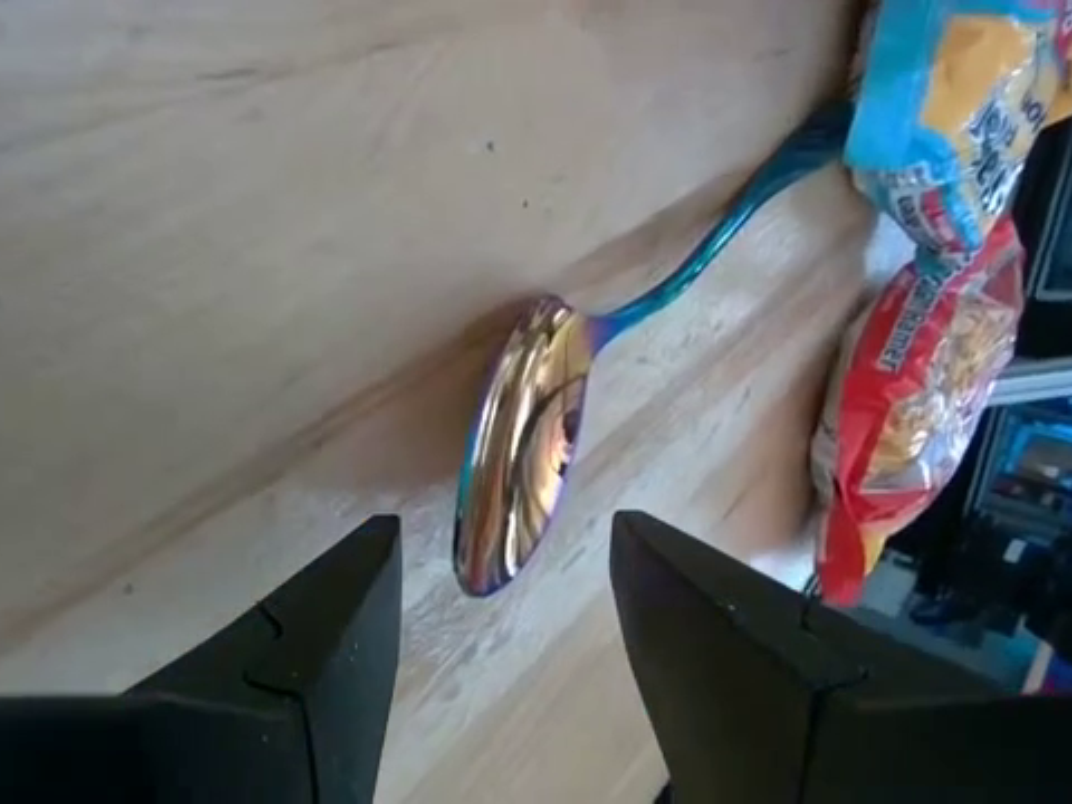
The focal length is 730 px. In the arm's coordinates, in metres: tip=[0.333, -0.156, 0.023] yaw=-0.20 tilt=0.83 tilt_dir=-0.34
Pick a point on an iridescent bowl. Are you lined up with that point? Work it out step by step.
Iridescent bowl: at (512, 474)
Spot straight below the gripper: (394, 482)
Error right in the picture ≈ 0.014 m
Error up in the picture ≈ 0.002 m
Picture right, in the arm's axes = (cos(yaw), sin(yaw)) = (cos(-0.20), sin(-0.20)) = (0.980, -0.199)
Picture up, in the arm's axes = (-sin(yaw), cos(yaw)) = (0.199, 0.980)
Move = error right × picture right + error up × picture up = 0.014 × (0.980, -0.199) + 0.002 × (0.199, 0.980) = (0.014, -0.001) m
Target = tip + move = (0.333, -0.156) + (0.014, -0.001) = (0.347, -0.157) m
Distance to move = √(0.014² + (-0.001)²) = 0.014 m
Lined up (within 0.02 m)? 0.014 < 0.02, so yes
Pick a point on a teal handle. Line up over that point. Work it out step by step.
Teal handle: at (731, 219)
Spot straight below the gripper: (394, 482)
Error right in the picture ≈ 0.112 m
Error up in the picture ≈ 0.029 m
Picture right, in the arm's axes = (cos(yaw), sin(yaw)) = (cos(-0.20), sin(-0.20)) = (0.980, -0.199)
Picture up, in the arm's axes = (-sin(yaw), cos(yaw)) = (0.199, 0.980)
Move = error right × picture right + error up × picture up = 0.112 × (0.980, -0.199) + 0.029 × (0.199, 0.980) = (0.116, 0.006) m
Target = tip + move = (0.333, -0.156) + (0.116, 0.006) = (0.449, -0.150) m
Distance to move = √(0.116² + 0.006²) = 0.116 m
Lined up already (within 0.02 m)? 0.116 ≥ 0.02, so no
